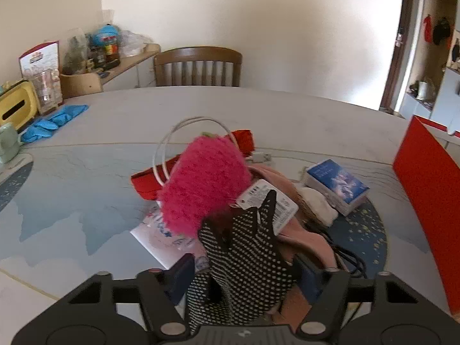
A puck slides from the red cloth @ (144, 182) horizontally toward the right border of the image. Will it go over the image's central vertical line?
yes
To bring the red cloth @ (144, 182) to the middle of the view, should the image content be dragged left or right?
right
